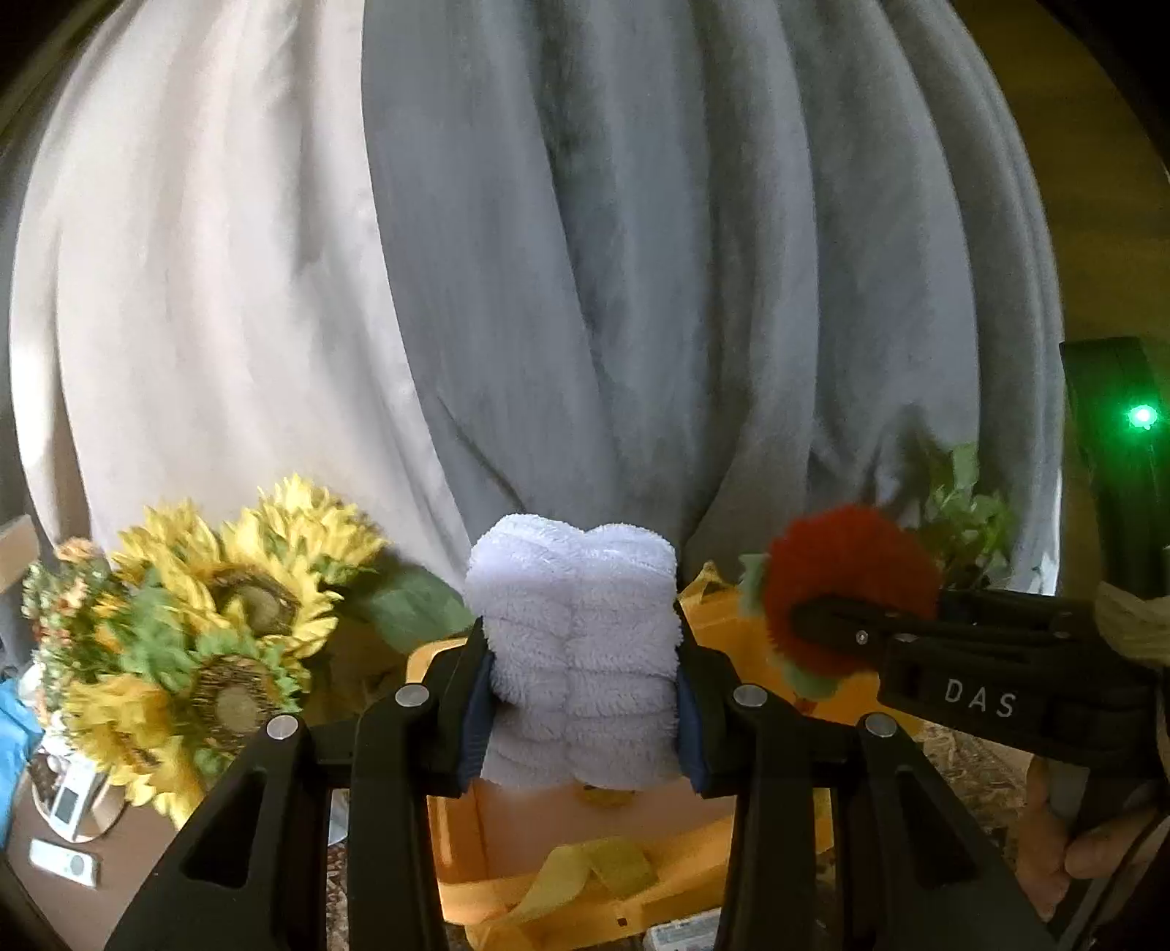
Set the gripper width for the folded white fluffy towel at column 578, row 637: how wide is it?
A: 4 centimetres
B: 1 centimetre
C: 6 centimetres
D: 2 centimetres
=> A
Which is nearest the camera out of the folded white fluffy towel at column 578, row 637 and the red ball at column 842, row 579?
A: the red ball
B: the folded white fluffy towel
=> B
